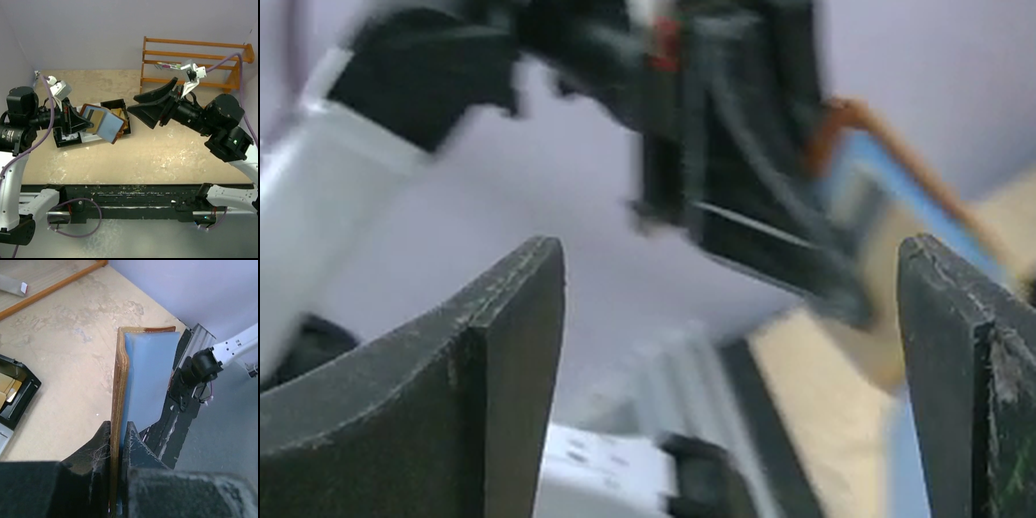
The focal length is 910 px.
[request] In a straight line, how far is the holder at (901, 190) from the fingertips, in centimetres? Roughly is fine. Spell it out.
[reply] fifteen centimetres
